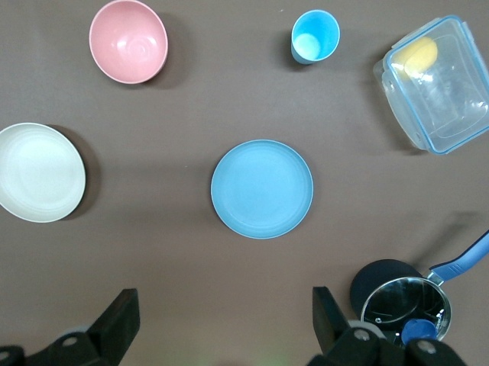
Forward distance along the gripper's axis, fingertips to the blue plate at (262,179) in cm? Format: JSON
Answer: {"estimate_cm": 43.4}
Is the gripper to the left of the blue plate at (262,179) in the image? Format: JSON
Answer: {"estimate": true}
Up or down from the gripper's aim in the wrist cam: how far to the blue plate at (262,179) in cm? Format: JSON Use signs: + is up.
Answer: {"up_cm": 1.9}
